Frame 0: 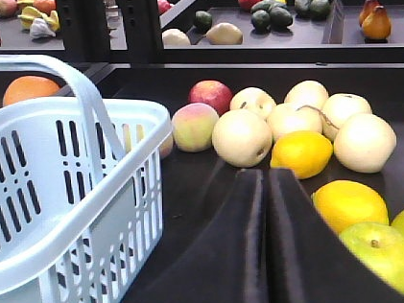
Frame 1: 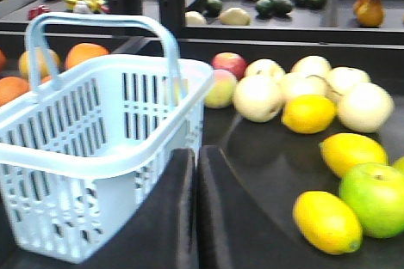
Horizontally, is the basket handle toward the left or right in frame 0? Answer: left
